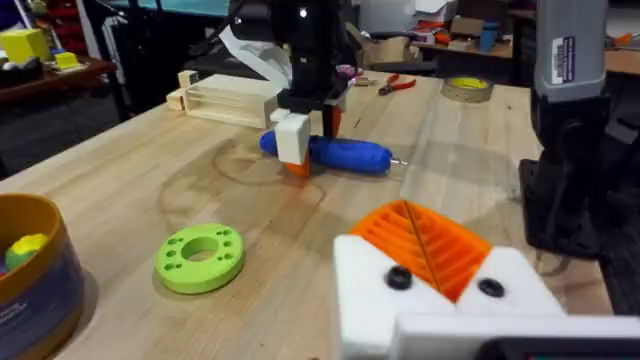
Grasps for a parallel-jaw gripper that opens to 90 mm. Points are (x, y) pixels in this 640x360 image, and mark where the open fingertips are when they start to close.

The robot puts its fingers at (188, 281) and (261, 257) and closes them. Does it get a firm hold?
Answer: No

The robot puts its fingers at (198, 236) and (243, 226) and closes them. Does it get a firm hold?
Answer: No

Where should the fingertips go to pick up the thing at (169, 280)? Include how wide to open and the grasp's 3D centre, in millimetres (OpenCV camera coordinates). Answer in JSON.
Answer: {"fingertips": [[195, 260], [258, 279]], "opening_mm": 76, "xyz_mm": [-94, 88, 376]}

